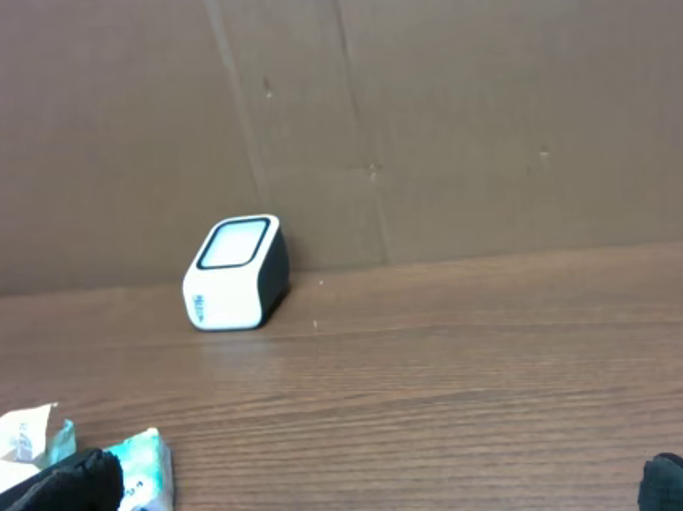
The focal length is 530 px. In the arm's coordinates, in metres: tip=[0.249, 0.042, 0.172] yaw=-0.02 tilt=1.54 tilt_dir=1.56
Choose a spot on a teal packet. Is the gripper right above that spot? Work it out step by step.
Teal packet: pixel (141, 451)
Spot straight below the gripper: below the picture
Error right in the picture ~ -0.203 m
Error up in the picture ~ 0.201 m
Picture right, in the arm's axes = (cos(yaw), sin(yaw)) = (cos(-0.02), sin(-0.02)) = (1.000, -0.020)
Picture up, in the arm's axes = (-sin(yaw), cos(yaw)) = (0.020, 1.000)
Move = error right * picture right + error up * picture up = -0.203 * (1.000, -0.020) + 0.201 * (0.020, 1.000) = (-0.199, 0.205) m
Target = tip + move = (0.249, 0.042) + (-0.199, 0.205) = (0.050, 0.247) m
Distance to move = sqrt((-0.199)**2 + 0.205**2) = 0.286 m
Lined up (within 0.02 m)? 0.286 >= 0.02, so no
